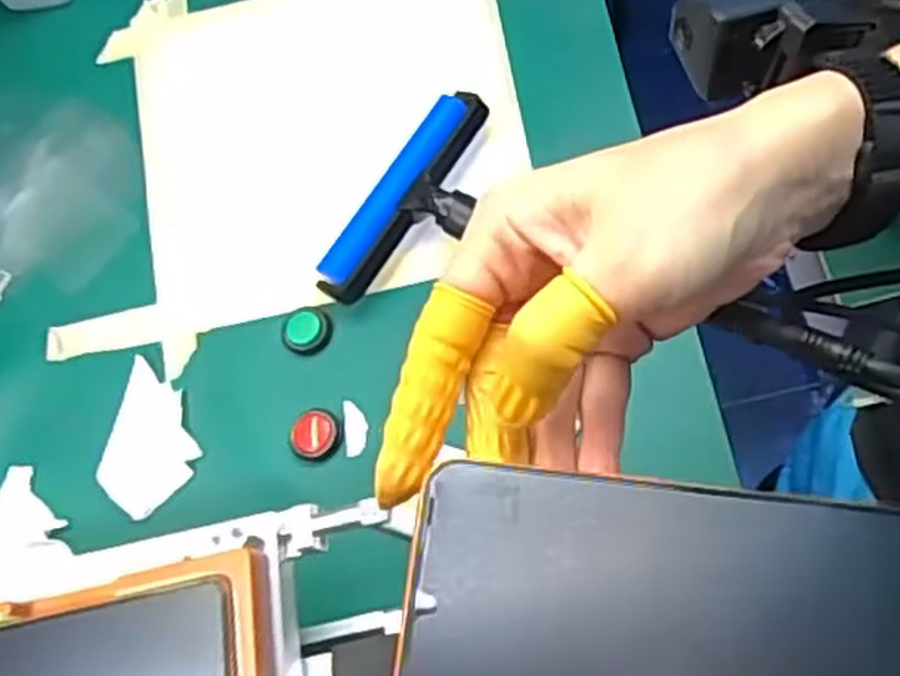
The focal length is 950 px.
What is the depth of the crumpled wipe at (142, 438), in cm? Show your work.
Edges: (170, 382), (124, 515)
Real size ≈ 8.9 cm
Size in pixels = √((170 - 124)² + (515 - 382)²) = 141 px
Depth = focal length × real size / size in pixels = 950 × 8.9 / 141 = 60.0 cm
